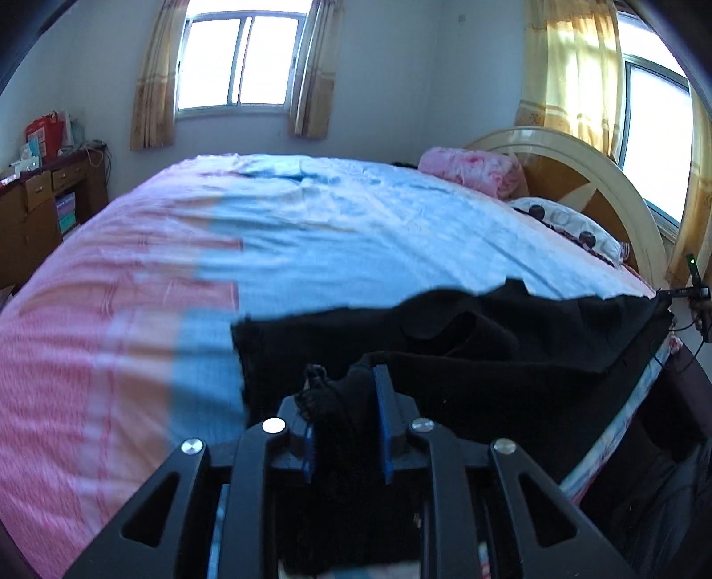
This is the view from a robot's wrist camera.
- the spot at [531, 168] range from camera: 123.6 centimeters
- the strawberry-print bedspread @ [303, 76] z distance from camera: can't see any strawberry-print bedspread
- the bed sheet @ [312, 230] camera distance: 39.8 centimeters
